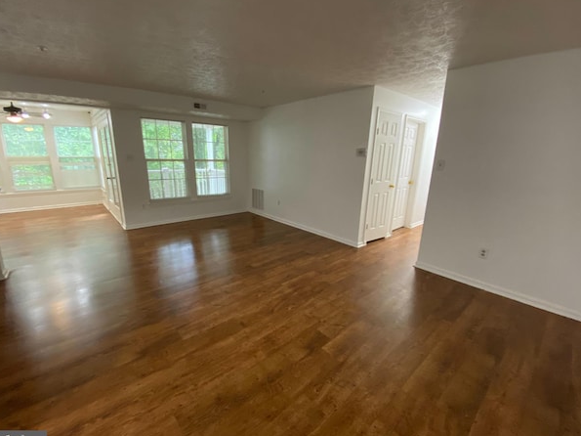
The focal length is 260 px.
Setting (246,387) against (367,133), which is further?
(367,133)

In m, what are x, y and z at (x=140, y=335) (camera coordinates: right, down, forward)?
(-1.25, 0.98, 2.08)

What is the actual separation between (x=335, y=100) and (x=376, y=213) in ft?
6.54

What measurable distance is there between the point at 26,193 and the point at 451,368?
29.1 ft

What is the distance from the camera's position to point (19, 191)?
19.8ft

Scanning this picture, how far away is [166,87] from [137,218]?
8.37 feet

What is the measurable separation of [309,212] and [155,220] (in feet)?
10.5

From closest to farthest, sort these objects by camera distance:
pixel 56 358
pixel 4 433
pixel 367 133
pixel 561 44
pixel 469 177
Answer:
pixel 4 433, pixel 56 358, pixel 561 44, pixel 469 177, pixel 367 133

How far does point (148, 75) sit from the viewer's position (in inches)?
132

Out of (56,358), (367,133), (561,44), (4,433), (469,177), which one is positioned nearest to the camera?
(4,433)

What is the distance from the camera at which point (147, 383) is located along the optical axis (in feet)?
5.40

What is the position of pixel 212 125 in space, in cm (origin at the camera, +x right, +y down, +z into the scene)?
(-178, -209, 578)

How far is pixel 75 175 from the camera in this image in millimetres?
6800

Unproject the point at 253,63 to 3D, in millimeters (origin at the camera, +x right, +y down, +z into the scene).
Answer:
(-415, -1714, 2853)

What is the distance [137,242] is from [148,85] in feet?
8.15

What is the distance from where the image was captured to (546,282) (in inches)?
105

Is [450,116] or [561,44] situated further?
[450,116]

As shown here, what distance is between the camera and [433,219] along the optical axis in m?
3.35

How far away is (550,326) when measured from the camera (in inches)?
95.6

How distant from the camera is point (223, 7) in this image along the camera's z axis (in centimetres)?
176

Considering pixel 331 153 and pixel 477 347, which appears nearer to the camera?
pixel 477 347

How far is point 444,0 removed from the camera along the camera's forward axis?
1661mm

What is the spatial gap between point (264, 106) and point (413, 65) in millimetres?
3310
